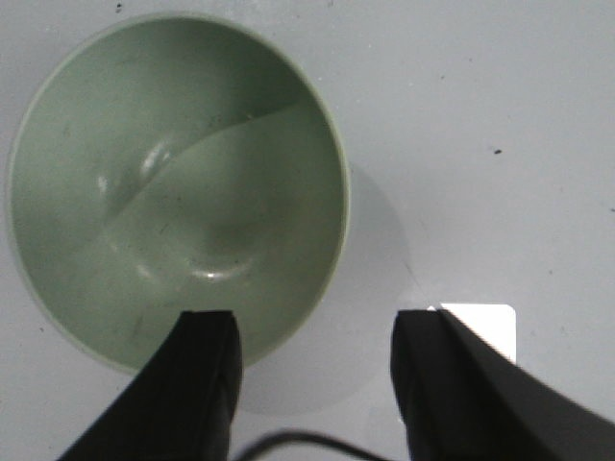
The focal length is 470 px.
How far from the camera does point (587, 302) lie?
216mm

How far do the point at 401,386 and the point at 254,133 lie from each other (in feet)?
0.504

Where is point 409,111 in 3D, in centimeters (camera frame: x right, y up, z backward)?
(5.0, 5.1, -22.4)

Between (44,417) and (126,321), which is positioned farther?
(44,417)

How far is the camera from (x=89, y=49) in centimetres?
18.8

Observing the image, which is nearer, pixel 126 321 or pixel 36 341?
pixel 126 321

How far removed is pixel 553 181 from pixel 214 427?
0.633 ft

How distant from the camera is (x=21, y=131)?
192 millimetres

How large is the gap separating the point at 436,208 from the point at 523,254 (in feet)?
0.144

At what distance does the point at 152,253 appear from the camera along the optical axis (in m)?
0.241

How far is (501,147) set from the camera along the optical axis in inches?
8.63

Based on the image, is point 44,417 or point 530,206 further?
point 44,417

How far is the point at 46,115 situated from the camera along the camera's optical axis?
0.649 feet

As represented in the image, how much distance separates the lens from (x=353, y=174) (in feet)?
0.749

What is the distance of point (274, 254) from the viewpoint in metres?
0.231

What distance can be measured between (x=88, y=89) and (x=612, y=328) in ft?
0.830

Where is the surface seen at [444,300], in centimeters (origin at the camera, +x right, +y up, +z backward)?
(6.6, -3.8, -22.4)

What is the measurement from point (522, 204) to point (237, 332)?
16.0cm

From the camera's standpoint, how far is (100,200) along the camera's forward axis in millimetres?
230

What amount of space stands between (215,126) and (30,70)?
0.345ft

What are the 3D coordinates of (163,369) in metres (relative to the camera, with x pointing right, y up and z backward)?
(-0.027, -0.028, -0.090)
